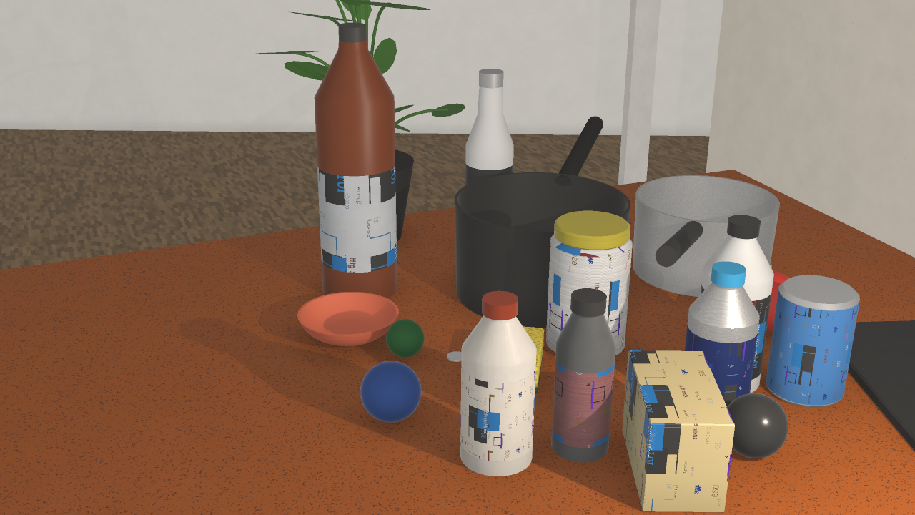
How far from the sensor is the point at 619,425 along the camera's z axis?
1008 mm

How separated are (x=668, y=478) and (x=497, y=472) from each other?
14.7 centimetres

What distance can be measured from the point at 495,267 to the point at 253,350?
274 mm

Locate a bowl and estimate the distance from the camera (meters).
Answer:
[347,317], 1.199 meters

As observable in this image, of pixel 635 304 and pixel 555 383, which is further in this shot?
pixel 635 304

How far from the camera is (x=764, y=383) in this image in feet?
3.55

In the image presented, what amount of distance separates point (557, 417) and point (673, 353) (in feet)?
0.39

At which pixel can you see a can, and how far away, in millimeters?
(812, 340), 1010 millimeters

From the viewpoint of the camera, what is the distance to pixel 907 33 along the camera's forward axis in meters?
2.34

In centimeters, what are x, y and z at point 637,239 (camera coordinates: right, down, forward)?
(21.8, -2.1, 131.5)

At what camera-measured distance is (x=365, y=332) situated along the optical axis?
117.1 cm

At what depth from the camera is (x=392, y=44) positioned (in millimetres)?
1251

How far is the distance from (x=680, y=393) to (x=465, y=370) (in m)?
0.18

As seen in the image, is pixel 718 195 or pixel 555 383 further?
pixel 718 195

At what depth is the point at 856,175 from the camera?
8.356 ft

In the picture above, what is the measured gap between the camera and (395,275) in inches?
49.91

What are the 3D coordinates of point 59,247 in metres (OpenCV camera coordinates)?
(-1.124, -0.029, 3.058)

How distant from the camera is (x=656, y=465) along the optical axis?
867mm

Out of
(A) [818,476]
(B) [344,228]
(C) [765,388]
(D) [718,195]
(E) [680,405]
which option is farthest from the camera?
(D) [718,195]
